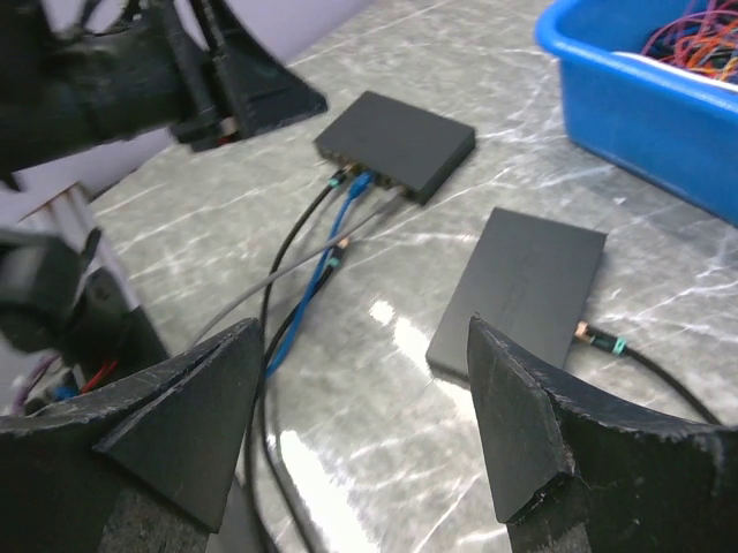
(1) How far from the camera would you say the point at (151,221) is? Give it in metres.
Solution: about 0.562 metres
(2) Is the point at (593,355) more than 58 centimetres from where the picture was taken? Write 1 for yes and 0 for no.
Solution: 0
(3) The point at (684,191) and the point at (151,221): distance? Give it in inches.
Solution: about 22.6 inches
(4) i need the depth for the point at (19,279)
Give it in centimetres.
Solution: about 34.5 centimetres
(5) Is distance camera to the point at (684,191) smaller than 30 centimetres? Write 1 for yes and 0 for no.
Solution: 0
